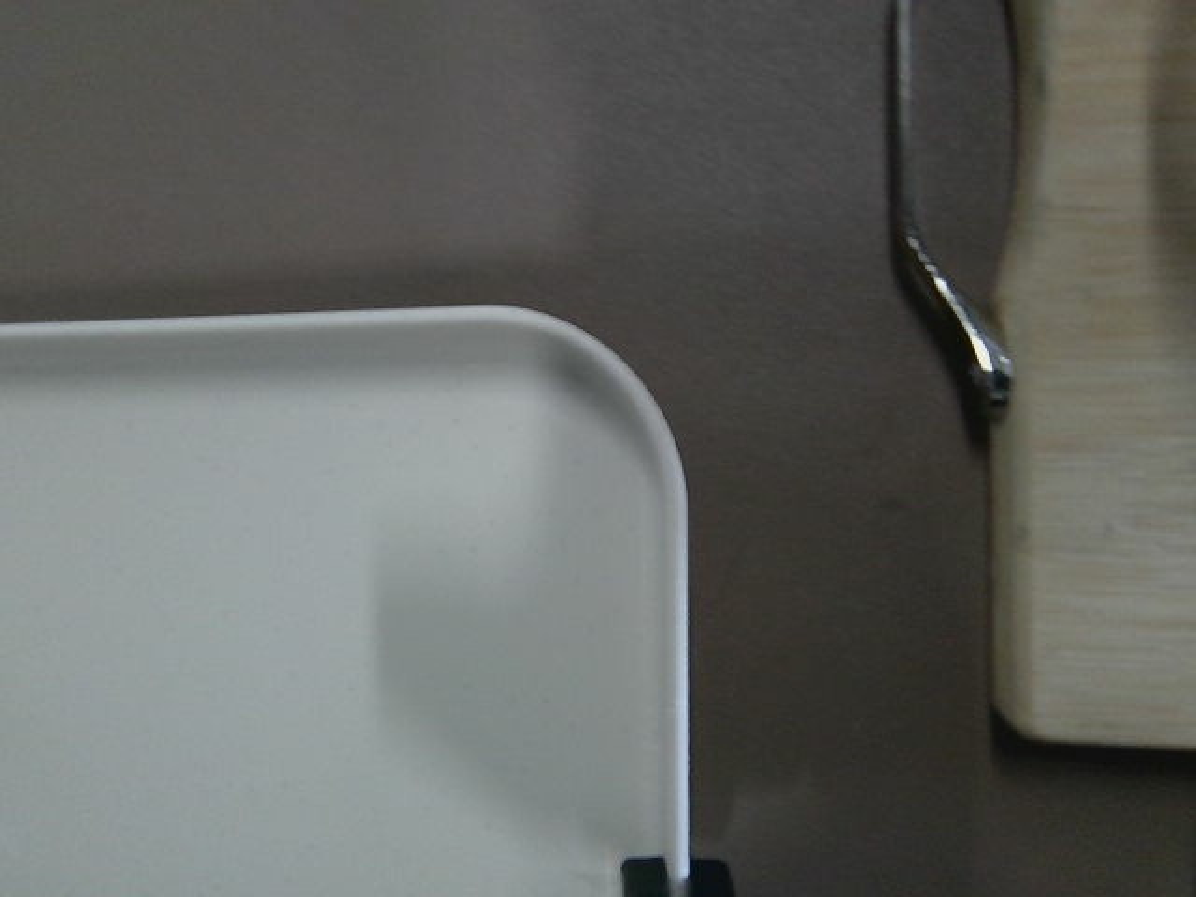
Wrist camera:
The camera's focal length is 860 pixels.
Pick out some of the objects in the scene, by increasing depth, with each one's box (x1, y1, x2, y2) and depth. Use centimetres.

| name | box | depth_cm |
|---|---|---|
| wooden cutting board | [994, 0, 1196, 748] | 15.1 |
| metal utensil | [890, 0, 1013, 420] | 15.7 |

